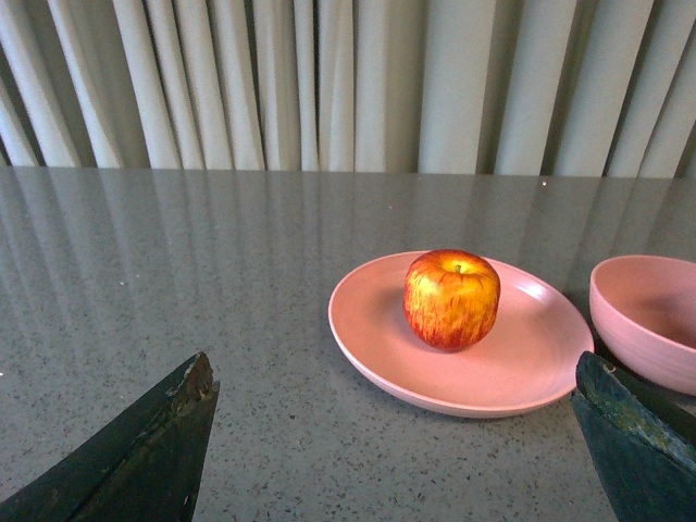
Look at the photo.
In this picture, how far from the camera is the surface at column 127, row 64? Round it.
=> 25 in
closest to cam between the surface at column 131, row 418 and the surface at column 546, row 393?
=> the surface at column 131, row 418
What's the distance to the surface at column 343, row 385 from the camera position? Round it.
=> 12 in
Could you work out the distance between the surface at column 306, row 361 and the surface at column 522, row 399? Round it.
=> 6 in
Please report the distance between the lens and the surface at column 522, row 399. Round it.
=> 11 in
